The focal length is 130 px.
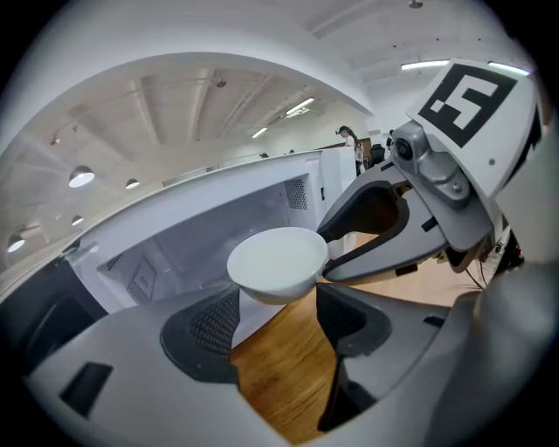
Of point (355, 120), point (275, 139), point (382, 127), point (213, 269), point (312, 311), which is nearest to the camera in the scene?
point (312, 311)

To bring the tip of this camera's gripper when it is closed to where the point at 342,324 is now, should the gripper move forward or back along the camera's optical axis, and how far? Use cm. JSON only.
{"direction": "back", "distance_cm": 5.1}

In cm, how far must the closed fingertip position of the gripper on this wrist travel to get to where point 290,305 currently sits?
16.5

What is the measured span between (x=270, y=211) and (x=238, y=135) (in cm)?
574.1

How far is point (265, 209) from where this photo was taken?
13.28 inches

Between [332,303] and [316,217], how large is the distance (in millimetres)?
174

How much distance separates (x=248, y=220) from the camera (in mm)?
433

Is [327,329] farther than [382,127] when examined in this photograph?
No

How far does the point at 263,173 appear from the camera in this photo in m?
0.15

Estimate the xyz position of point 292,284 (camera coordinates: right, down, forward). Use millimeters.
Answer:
(10, 44, 89)

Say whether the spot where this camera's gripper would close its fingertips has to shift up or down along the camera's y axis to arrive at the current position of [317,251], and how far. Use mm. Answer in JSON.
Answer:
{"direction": "up", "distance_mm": 28}

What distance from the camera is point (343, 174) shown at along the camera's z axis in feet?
0.69

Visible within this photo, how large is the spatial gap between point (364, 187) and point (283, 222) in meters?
0.20

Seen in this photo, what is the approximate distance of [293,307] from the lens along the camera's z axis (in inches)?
8.87

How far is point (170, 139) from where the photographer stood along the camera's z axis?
328.0cm

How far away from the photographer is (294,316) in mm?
208

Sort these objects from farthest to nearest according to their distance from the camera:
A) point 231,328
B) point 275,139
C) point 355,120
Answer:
1. point 275,139
2. point 355,120
3. point 231,328

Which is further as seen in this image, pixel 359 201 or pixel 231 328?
pixel 359 201

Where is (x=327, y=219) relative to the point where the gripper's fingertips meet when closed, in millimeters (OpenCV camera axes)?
(47, -56, 32)

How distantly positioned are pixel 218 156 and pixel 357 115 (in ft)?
16.70

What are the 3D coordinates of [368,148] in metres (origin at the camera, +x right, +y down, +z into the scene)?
(2.970, -2.437, 3.533)

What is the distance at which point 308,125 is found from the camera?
13.821 feet

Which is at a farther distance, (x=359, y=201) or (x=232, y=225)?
(x=232, y=225)

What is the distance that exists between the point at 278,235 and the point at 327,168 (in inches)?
6.12

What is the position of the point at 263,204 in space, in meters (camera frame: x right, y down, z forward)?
(-0.039, -0.046, 0.338)

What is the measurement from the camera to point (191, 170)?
4.01 m
